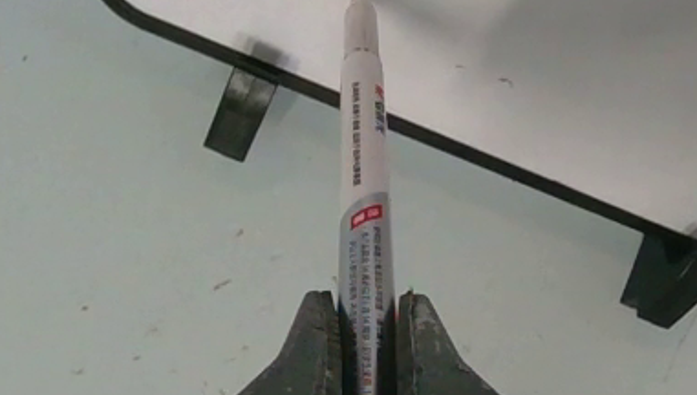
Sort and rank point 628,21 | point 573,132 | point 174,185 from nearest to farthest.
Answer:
point 628,21 < point 573,132 < point 174,185

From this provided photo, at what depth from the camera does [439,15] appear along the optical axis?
207 millimetres

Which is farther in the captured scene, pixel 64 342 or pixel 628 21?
pixel 64 342

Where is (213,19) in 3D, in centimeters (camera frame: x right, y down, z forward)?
(-3.7, -4.9, 22.1)

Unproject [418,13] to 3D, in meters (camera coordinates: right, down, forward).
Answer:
(0.019, -0.048, 0.209)

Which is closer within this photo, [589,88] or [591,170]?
[589,88]

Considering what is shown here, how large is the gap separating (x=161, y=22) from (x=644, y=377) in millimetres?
201

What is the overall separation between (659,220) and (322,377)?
184 millimetres

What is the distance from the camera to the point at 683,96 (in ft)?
0.699

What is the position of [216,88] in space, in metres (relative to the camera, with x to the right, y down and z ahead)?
(-0.041, -0.034, 0.252)

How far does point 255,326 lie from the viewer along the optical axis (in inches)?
9.96

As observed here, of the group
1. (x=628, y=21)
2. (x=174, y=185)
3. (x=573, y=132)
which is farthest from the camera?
(x=174, y=185)

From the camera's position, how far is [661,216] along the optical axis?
0.248 m

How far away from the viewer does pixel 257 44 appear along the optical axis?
225 millimetres

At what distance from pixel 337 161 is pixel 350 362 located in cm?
15.6

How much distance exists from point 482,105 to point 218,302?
0.338ft

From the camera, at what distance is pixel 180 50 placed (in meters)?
0.251

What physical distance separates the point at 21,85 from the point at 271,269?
0.095m

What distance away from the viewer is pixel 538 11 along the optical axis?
202mm

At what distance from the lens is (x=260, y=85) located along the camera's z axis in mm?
228

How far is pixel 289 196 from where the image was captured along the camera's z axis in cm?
25.5
